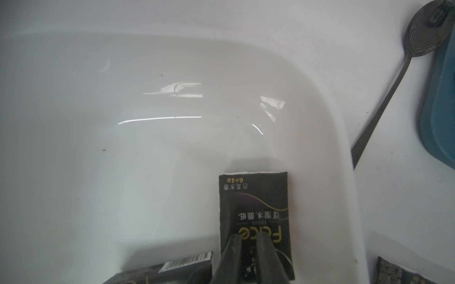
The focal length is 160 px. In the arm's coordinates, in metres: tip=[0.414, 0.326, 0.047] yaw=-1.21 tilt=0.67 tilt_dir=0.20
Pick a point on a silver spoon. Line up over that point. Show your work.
Silver spoon: at (417, 42)
Spot straight below the gripper: (241, 235)
Offset right in the picture ≈ 0.189 m
Offset up in the picture ≈ 0.166 m
Picture right, in the arm's axes = (cos(yaw), sin(yaw)) = (cos(-1.21), sin(-1.21)) = (0.353, -0.936)
Picture up, in the arm's axes = (-sin(yaw), cos(yaw)) = (0.936, 0.353)
Move = offset right * picture right + offset up * picture up = 0.189 * (0.353, -0.936) + 0.166 * (0.936, 0.353) = (0.222, -0.118) m
Target = tip + move = (0.414, 0.326) + (0.222, -0.118) = (0.636, 0.208) m
Length of the move = sqrt(0.222^2 + (-0.118)^2) = 0.251 m
Lined up already (within 0.02 m)? 0.251 >= 0.02, so no
